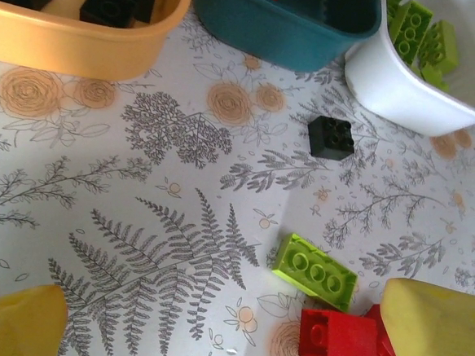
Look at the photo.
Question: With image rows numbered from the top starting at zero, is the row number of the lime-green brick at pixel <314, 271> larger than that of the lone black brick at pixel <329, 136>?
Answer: yes

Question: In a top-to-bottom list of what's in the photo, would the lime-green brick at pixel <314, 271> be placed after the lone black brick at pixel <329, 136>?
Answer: yes

